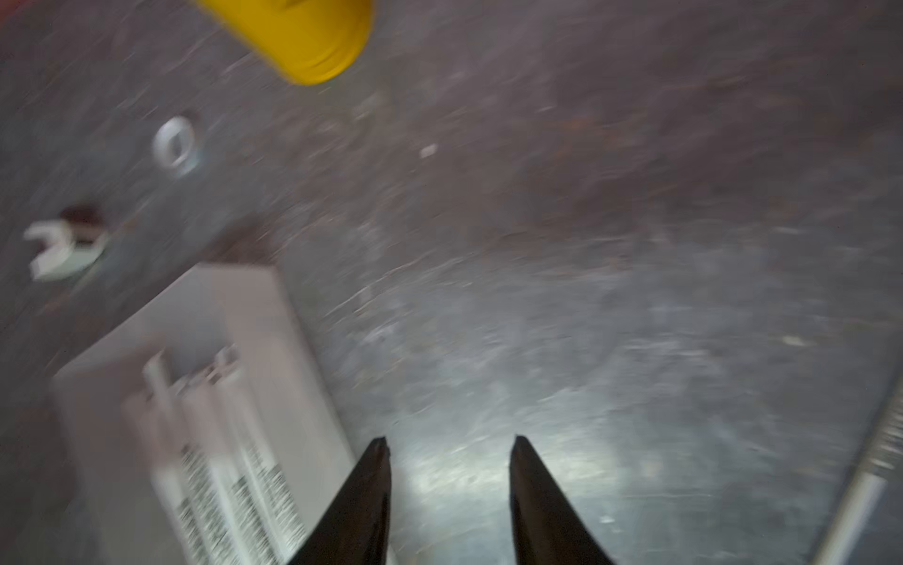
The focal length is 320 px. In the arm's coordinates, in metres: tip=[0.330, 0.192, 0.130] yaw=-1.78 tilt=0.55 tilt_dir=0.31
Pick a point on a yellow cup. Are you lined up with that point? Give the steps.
Yellow cup: at (303, 43)
Where the gripper would land: (501, 362)
Gap right in the image ≈ -0.133 m
Gap up in the image ≈ 0.202 m
Image right, in the arm's axes = (cos(yaw), sin(yaw)) = (cos(-1.78), sin(-1.78)) = (-0.208, -0.978)
Image up, in the arm's axes = (-sin(yaw), cos(yaw)) = (0.978, -0.208)
Move = gap right × image right + gap up × image up = -0.133 × (-0.208, -0.978) + 0.202 × (0.978, -0.208) = (0.225, 0.088) m
Goal = tip + move = (0.330, 0.192) + (0.225, 0.088) = (0.555, 0.280) m
Distance to move = √(0.225² + 0.088²) = 0.242 m
Lined up (within 0.02 m)? 0.242 ≥ 0.02, so no
